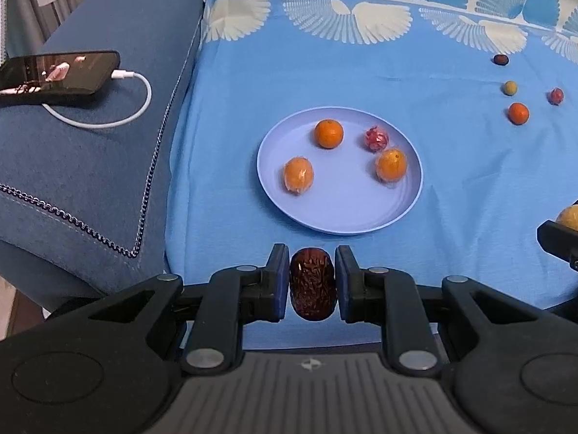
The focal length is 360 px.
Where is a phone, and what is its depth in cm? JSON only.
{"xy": [51, 77], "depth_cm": 28.4}
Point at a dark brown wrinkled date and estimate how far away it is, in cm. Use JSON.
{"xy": [313, 284], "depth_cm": 12.8}
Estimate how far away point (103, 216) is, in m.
0.271
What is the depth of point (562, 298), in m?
0.335
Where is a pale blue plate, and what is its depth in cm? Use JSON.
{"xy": [349, 210], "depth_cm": 41.1}
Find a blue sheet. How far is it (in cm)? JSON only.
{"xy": [446, 74], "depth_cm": 60.5}
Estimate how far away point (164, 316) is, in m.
0.077
